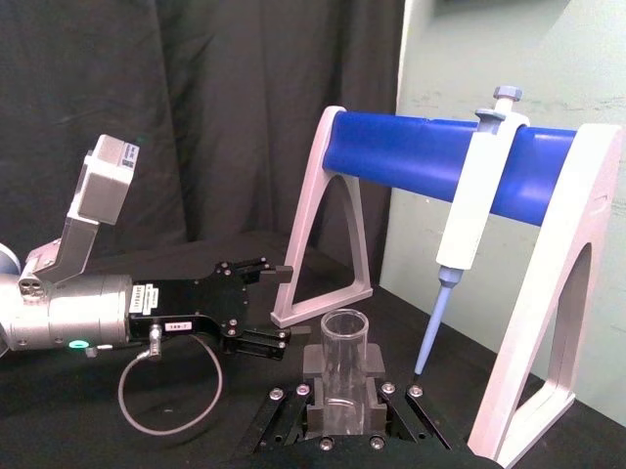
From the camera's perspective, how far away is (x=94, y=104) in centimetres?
61.0

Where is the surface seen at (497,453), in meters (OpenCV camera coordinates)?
(0.142, 0.168, 0.293)

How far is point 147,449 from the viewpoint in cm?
33.6

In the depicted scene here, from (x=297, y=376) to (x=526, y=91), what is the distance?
0.606 m

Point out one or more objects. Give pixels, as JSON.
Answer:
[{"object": "test tube", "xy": [342, 337]}]

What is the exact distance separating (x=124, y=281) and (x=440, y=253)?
26.0cm

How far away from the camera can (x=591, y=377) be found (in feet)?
2.271

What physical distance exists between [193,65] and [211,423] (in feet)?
1.941

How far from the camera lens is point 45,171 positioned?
0.615 m

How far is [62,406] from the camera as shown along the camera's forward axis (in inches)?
14.78

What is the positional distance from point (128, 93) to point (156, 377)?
462mm

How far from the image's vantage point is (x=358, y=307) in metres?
0.581

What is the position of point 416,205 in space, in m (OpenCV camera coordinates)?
(0.256, -0.073, 0.950)

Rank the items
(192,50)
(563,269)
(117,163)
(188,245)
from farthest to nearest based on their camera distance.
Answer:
1. (188,245)
2. (192,50)
3. (563,269)
4. (117,163)

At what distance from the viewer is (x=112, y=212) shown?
241 millimetres

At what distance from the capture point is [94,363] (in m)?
0.434

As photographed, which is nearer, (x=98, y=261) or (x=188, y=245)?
(x=98, y=261)
